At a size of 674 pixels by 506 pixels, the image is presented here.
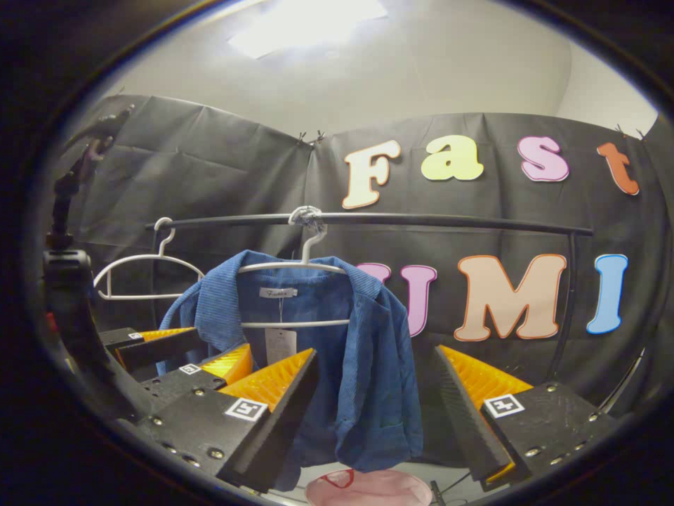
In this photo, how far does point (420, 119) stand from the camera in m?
0.841

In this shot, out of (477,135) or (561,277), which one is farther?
(477,135)

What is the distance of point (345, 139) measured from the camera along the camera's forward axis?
1089 mm

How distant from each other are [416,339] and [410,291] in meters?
0.186

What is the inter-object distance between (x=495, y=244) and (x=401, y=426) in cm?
61.6

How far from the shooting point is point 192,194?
0.686 m

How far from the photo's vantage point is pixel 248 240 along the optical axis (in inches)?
31.70

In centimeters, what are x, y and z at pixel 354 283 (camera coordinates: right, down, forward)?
(2.5, 5.2, 33.0)

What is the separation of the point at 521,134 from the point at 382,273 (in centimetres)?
86.5

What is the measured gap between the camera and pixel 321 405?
0.290m

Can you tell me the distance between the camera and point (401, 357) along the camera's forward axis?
14.44 inches

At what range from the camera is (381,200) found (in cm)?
83.8

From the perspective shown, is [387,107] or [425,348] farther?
[387,107]

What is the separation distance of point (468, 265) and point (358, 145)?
2.766 ft

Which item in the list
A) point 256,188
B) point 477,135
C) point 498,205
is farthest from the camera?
point 256,188

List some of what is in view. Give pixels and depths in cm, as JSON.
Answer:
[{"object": "rail", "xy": [415, 221], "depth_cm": 29.4}]

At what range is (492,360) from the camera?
1.597 ft

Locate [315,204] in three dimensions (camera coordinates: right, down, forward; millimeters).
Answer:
(-107, -259, 1045)
